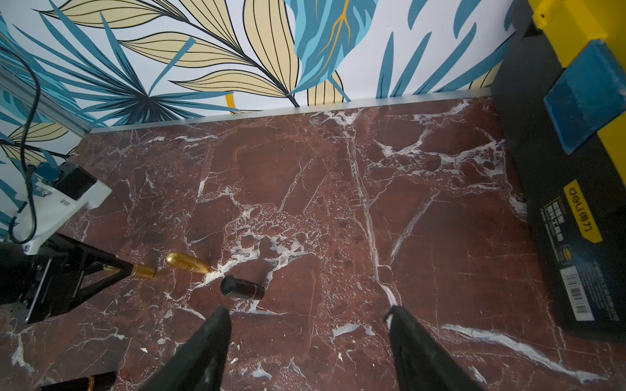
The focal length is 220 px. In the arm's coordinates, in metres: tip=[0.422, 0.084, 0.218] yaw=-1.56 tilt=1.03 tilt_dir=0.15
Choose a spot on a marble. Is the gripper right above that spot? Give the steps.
Marble: at (364, 209)
Where the gripper would land: (345, 330)
Offset right in the image ≈ 0.040 m
Offset up in the image ≈ 0.145 m
Image right, in the arm's axes = (cos(yaw), sin(yaw)) = (cos(-1.56), sin(-1.56)) = (0.011, -1.000)
Image up, in the arm's axes = (-sin(yaw), cos(yaw)) = (1.000, 0.011)
Move = offset right * image right + offset up * image up = 0.040 * (0.011, -1.000) + 0.145 * (1.000, 0.011) = (0.145, -0.038) m
New position = tip + move = (0.422, 0.084) + (0.145, -0.038) = (0.567, 0.046) m
Distance to move = sqrt(0.145^2 + (-0.038)^2) = 0.150 m
Lined up (within 0.02 m)? 0.150 >= 0.02, so no
